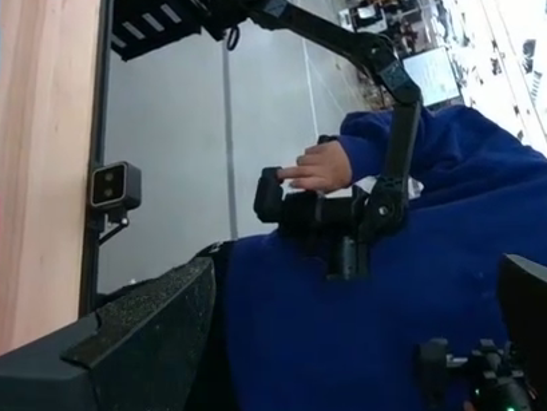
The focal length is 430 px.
Q1. Say whether the point at [364, 3] is located less than 1000 cm from the camera that shot this.
A1. Yes

Q2. How far off is the point at [341, 11] from the point at [238, 146]?
A2. 384 cm

Q3. Determine whether the point at [138, 394] is positioned at a distance of less than 4 cm from the camera.
A3. No

